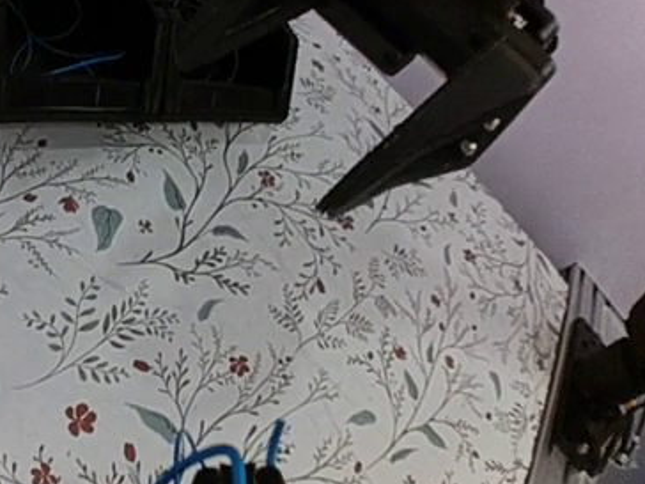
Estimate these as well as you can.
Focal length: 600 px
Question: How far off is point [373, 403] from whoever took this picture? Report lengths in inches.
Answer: 15.7 in

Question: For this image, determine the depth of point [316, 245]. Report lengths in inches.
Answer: 17.8 in

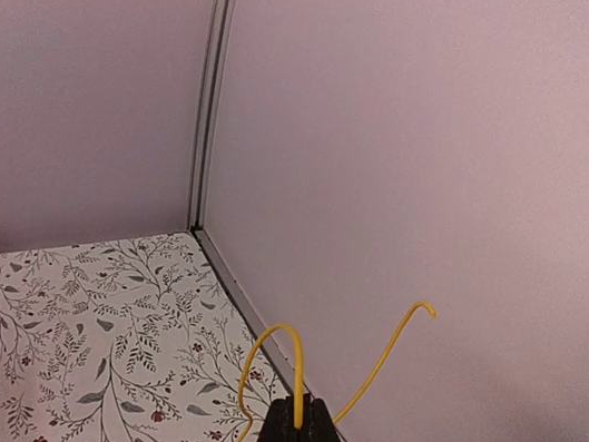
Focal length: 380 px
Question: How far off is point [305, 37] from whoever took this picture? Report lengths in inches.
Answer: 16.9 in

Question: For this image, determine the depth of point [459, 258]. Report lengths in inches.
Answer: 11.2 in

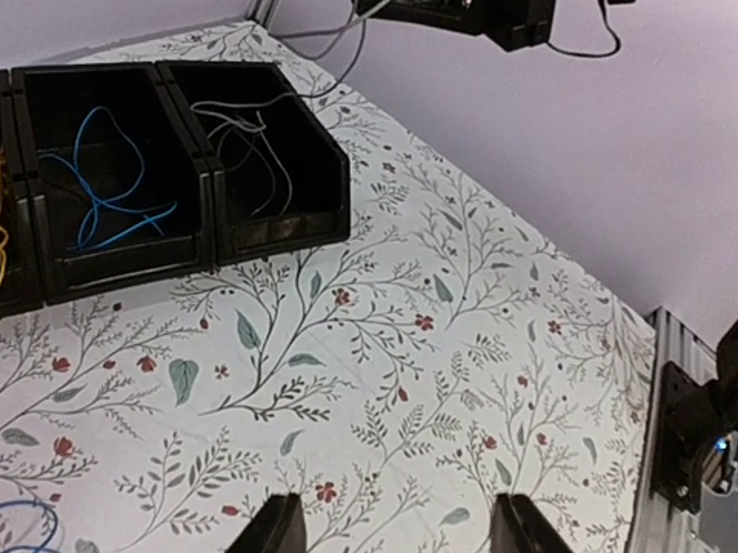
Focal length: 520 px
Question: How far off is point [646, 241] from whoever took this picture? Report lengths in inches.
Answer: 24.6 in

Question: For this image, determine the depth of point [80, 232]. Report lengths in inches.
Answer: 13.2 in

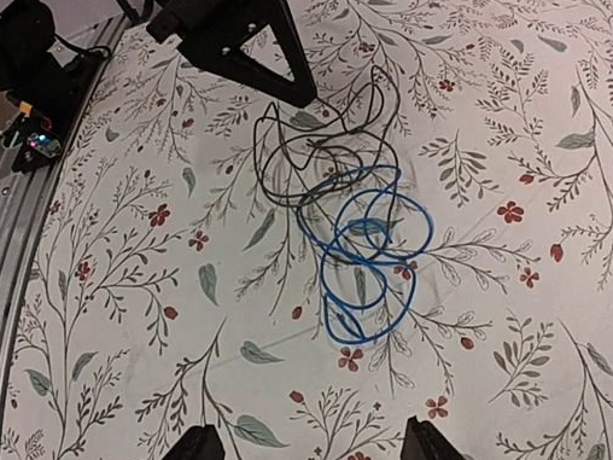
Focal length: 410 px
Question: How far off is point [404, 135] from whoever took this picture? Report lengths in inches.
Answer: 11.4 in

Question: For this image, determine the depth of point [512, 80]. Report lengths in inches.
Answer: 11.8 in

